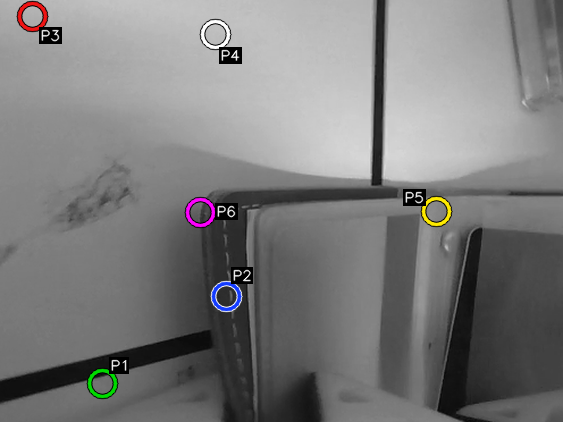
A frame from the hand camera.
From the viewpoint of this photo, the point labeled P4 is 83 mm away.
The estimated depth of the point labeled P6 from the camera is 85 mm.
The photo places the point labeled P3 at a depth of 67 mm.
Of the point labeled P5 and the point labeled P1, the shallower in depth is the point labeled P1.
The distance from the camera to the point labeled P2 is 73 mm.
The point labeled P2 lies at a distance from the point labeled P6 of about 20 mm.
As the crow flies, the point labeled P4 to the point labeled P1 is 66 mm.
